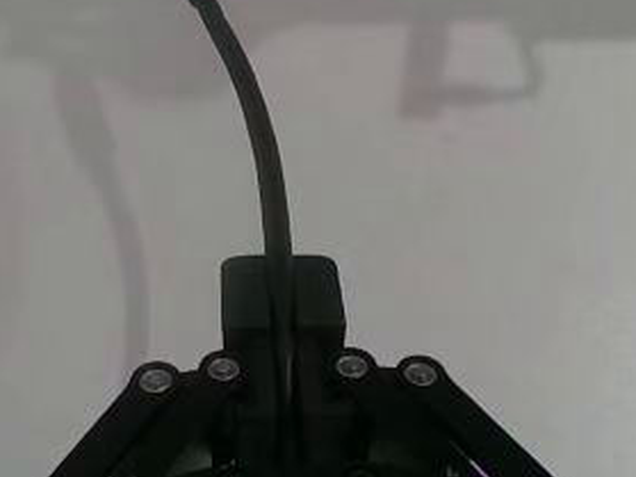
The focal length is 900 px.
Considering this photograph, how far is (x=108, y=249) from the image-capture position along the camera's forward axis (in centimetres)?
23.8

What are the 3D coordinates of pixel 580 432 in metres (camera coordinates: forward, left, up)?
(0.231, -0.065, -0.048)

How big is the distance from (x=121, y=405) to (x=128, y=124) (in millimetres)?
132

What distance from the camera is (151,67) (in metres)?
0.27

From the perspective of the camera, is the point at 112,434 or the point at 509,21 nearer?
the point at 112,434

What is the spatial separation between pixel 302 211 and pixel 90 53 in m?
0.08

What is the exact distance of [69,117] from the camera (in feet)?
0.84

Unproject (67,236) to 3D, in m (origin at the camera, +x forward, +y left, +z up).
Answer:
(0.239, 0.068, 0.001)

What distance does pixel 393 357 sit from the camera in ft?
0.77

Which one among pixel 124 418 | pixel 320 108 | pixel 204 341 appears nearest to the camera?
pixel 124 418

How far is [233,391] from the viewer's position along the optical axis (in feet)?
0.49

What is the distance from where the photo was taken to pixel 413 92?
0.914ft

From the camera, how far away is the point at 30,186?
0.24 m

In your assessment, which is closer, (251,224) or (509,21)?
(251,224)

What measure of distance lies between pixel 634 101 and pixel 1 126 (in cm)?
19.5

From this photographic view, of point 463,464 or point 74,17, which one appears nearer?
point 463,464

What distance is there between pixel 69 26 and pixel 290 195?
9.1 centimetres

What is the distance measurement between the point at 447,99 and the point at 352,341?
3.46 inches

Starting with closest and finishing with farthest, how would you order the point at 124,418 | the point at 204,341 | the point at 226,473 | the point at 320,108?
the point at 226,473, the point at 124,418, the point at 204,341, the point at 320,108

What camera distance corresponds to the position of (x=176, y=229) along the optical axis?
244 mm

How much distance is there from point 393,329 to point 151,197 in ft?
0.25

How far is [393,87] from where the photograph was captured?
0.914 ft

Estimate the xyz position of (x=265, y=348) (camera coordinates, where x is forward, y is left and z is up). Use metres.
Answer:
(0.157, 0.009, -0.019)
